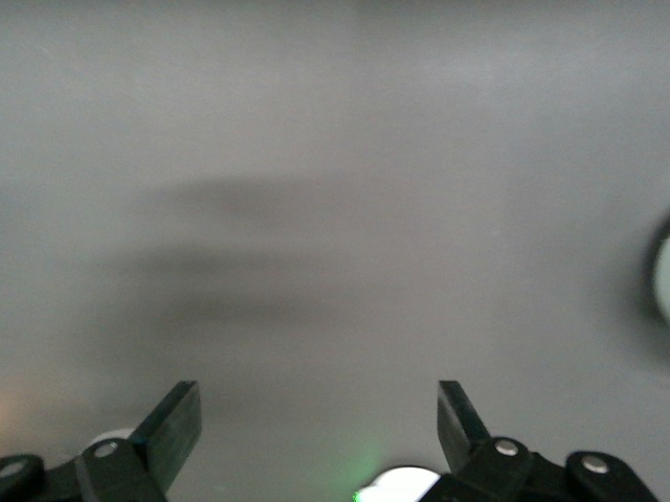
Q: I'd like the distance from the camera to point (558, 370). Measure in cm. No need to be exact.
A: 61
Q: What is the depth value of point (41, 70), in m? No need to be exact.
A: 0.58
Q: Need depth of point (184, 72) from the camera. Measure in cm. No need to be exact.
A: 56
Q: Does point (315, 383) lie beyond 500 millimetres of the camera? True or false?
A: true
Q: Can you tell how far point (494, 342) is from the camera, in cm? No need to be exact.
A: 61
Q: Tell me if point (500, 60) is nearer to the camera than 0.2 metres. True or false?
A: false
